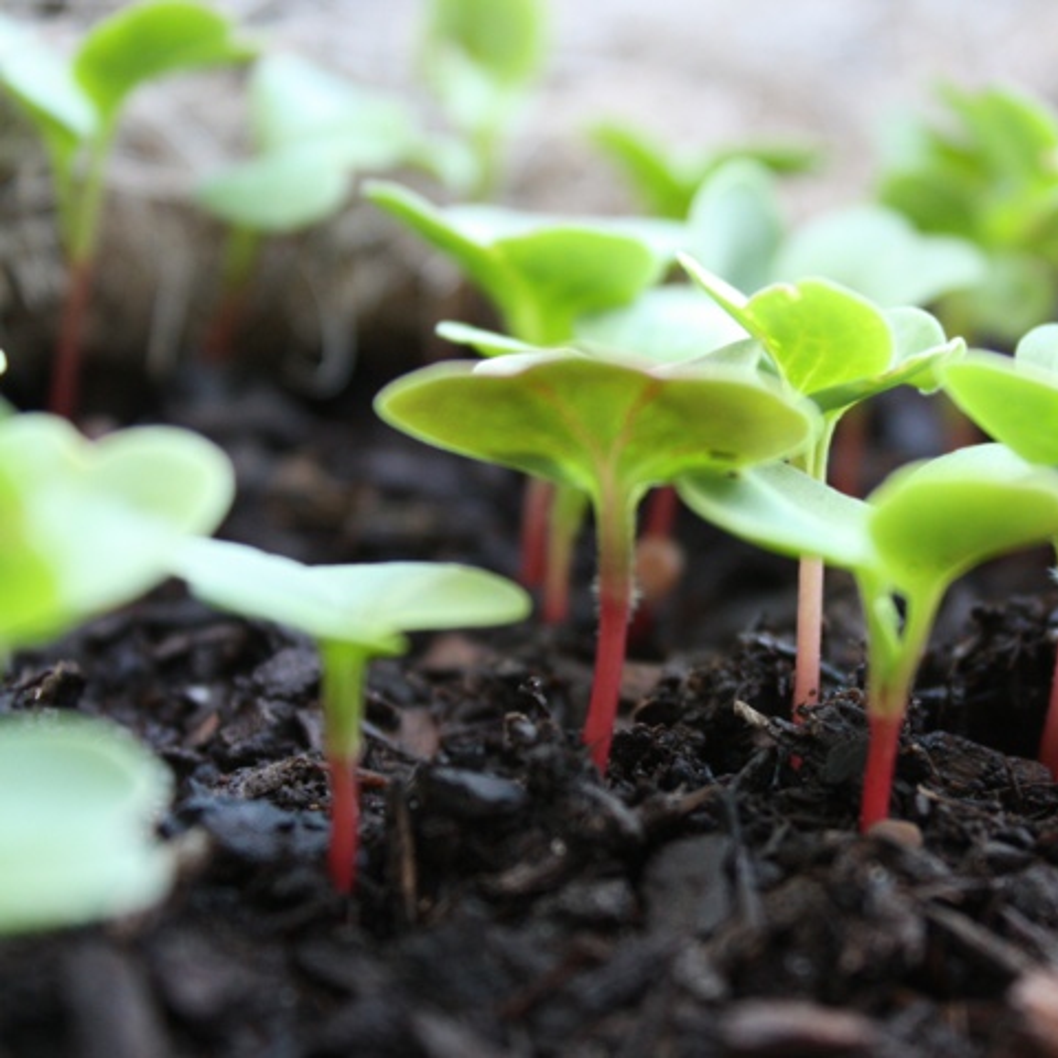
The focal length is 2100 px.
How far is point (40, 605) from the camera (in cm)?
12.5
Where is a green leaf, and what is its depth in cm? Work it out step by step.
Pixel: (596, 417)
Edge pixels: (375, 404), (812, 430)
Span in the image = √((812 - 375)² + (430 - 404)²) = 438 px
Real span ≈ 3.1 cm
Depth = focal length · real span / span in the image = 2100 · 3.1 / 438 = 14.9 cm
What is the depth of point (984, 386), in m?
0.142
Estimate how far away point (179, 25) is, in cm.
21.2
